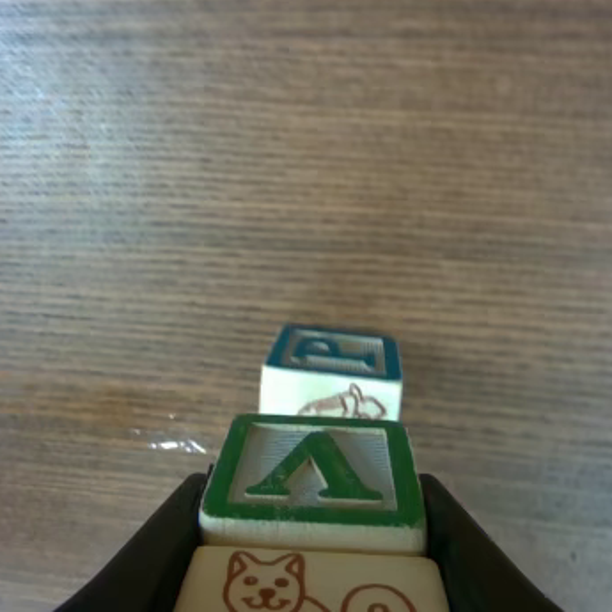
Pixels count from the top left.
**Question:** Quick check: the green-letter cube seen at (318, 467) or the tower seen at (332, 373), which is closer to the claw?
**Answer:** the green-letter cube

